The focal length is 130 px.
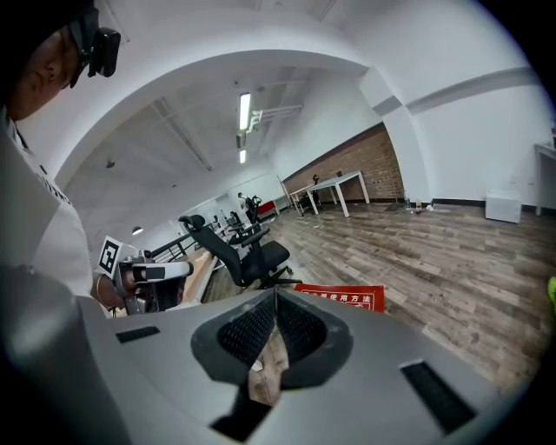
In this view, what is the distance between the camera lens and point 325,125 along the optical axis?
246.9 centimetres

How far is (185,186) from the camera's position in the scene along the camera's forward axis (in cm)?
506.6

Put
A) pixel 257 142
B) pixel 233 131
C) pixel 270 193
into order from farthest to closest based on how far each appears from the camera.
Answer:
pixel 270 193 > pixel 257 142 > pixel 233 131

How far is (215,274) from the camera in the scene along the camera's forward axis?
2511 millimetres

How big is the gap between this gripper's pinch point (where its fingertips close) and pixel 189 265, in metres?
0.172

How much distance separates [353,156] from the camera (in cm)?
240.5

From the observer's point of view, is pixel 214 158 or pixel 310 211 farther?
pixel 214 158

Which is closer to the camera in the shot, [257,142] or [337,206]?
[337,206]

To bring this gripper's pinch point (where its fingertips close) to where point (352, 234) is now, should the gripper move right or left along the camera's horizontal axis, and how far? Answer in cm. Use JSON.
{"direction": "right", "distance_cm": 111.5}

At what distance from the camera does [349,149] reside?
93.89 inches

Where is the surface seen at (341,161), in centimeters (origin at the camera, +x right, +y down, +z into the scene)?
(152.7, -151.9, 274.9)

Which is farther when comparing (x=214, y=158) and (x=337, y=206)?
(x=214, y=158)

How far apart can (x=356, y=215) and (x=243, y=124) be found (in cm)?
326.6

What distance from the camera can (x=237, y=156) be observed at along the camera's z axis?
5.326 m

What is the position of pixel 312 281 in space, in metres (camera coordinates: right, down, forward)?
(0.368, 0.589, 1.297)

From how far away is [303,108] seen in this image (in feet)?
8.709

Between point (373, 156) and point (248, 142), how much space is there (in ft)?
13.648

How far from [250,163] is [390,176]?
565.1 cm

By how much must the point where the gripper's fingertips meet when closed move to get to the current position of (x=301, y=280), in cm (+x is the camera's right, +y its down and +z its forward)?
(27.8, 55.6, 126.8)

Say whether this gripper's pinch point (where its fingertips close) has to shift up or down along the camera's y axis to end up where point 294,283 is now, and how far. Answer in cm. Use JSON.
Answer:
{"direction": "down", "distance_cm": 59.9}

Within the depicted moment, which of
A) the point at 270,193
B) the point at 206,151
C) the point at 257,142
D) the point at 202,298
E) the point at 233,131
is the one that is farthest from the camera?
the point at 270,193

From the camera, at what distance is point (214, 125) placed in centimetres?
286.5

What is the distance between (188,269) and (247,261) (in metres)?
1.241

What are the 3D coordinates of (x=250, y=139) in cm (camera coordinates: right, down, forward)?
(-96.6, -310.1, 420.1)

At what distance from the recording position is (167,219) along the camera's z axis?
15.840 feet

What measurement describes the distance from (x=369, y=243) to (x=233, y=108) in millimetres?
3984

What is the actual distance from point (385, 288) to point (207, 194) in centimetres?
638.3
